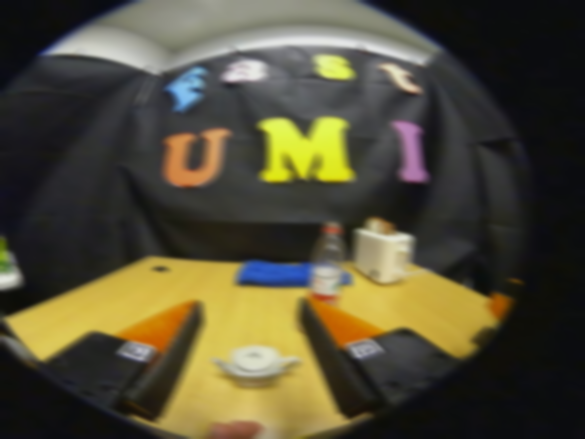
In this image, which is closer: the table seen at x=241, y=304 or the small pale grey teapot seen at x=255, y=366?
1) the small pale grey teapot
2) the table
1
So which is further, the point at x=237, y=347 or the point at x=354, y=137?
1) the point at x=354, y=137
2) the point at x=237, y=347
1
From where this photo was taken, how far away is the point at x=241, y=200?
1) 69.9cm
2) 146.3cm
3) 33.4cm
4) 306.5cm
1
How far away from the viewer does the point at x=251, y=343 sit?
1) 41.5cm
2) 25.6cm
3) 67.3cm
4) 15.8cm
2
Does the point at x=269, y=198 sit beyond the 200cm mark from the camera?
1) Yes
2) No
2
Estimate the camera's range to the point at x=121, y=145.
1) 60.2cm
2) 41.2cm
1
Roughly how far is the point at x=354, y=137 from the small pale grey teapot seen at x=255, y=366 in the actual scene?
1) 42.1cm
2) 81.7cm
2
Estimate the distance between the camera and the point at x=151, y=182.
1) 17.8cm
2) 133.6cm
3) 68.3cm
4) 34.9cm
3
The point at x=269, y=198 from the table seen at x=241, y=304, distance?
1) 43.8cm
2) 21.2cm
1
